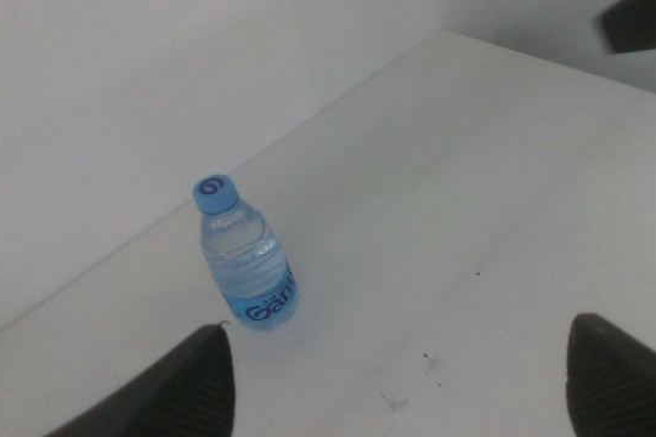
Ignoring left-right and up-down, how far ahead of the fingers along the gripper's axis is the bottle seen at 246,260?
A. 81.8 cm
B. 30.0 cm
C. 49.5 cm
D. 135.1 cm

B. 30.0 cm

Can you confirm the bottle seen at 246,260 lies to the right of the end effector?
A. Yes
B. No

B. No

